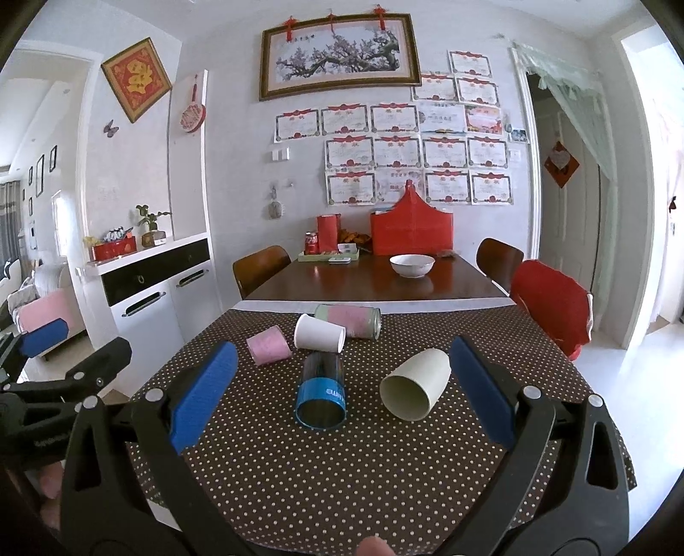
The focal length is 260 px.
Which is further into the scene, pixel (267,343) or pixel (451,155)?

Pixel (451,155).

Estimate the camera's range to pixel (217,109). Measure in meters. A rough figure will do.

Around 1.42 m.

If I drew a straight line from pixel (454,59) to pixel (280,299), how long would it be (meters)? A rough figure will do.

Around 1.67 m.

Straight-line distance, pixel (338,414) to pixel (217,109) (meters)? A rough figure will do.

Around 1.88 m.

